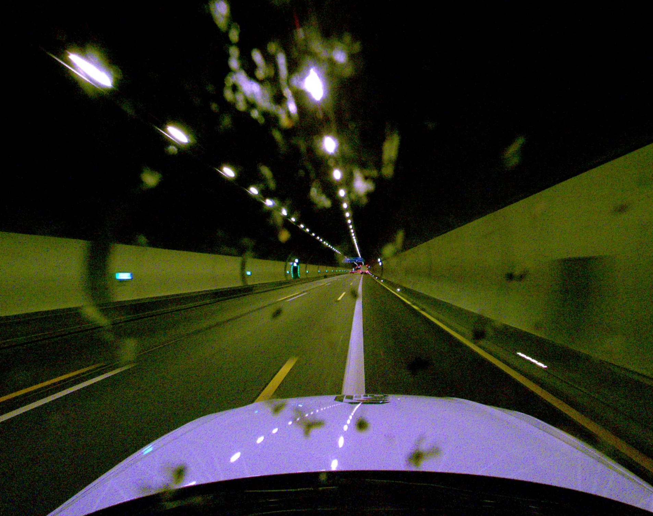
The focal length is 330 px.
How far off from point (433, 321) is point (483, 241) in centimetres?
309

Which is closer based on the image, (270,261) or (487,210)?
(487,210)

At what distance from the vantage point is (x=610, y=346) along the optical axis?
4.50 metres

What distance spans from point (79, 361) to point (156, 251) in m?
17.1

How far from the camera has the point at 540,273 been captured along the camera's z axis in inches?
269

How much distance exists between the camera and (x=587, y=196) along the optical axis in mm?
5225

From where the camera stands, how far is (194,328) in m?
9.19

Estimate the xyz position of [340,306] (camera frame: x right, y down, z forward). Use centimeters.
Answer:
(65, 203, 1400)

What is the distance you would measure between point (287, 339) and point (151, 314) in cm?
726

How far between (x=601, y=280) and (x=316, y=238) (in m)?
54.3

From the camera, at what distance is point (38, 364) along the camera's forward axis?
590cm

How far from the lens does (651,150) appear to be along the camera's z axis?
392cm

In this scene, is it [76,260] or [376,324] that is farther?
[76,260]

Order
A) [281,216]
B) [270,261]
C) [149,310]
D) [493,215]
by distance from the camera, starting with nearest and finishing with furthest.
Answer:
[493,215], [149,310], [281,216], [270,261]

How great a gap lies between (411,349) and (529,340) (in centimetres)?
231

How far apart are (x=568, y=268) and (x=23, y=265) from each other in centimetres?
1789

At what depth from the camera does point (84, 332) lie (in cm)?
898

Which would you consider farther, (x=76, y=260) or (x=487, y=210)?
(x=76, y=260)

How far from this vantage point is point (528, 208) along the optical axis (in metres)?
7.12

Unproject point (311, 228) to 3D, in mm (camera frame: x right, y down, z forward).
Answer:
(-1930, -4237, 49740)

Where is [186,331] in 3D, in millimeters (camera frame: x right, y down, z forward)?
(-3494, 1849, 8750)

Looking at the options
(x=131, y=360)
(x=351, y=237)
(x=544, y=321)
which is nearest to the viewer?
(x=131, y=360)

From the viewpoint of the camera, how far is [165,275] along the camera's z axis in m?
23.0
